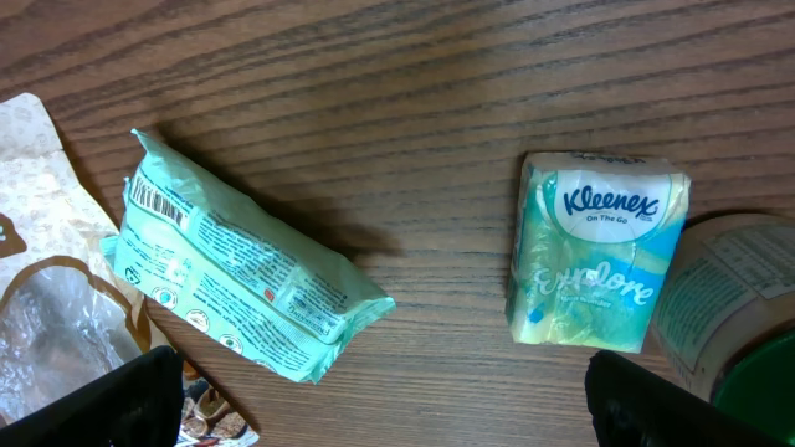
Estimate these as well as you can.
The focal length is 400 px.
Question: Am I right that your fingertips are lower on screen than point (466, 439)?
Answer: No.

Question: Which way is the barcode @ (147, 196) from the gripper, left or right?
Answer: Left!

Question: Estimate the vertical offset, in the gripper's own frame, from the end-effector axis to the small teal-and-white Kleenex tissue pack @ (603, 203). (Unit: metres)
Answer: Go 0.021 metres up.

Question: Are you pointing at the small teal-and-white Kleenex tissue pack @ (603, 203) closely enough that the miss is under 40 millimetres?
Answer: No.

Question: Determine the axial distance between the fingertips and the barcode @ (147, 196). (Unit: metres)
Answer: I'd say 0.079 metres.

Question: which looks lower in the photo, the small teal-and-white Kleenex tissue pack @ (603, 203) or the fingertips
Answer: In the photo, the fingertips appear lower than the small teal-and-white Kleenex tissue pack @ (603, 203).

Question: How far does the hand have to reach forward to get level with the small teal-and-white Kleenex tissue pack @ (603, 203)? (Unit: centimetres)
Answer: Roughly 5.3 centimetres ahead of the tips.

